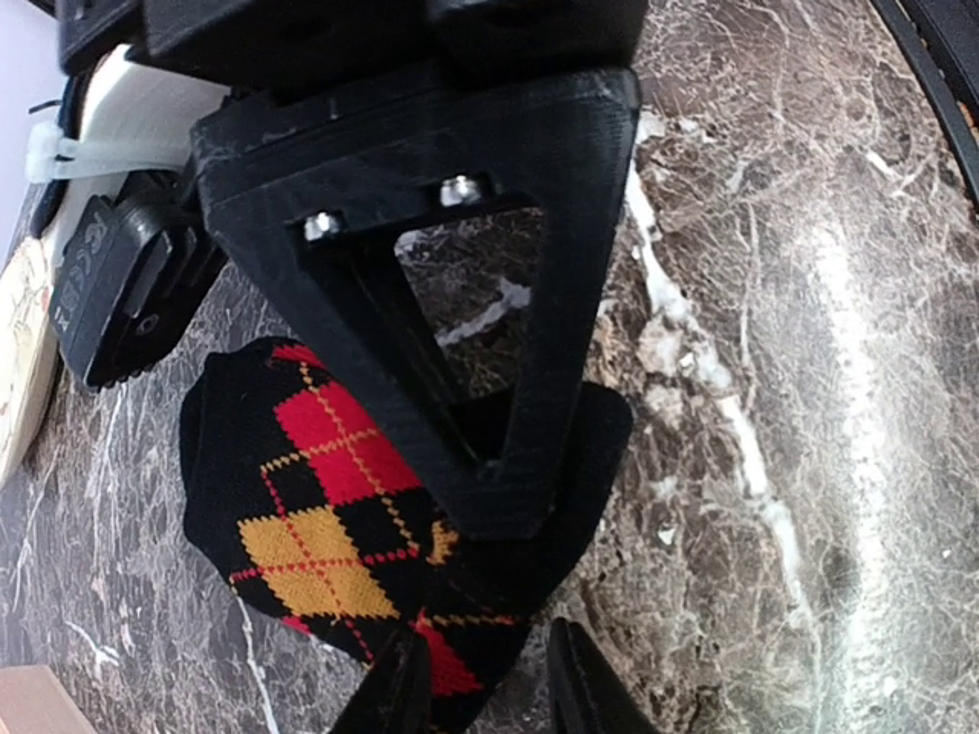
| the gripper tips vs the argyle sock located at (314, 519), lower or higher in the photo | Lower |
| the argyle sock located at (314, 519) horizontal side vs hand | Left |
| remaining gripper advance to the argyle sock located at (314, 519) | 2.0 in |
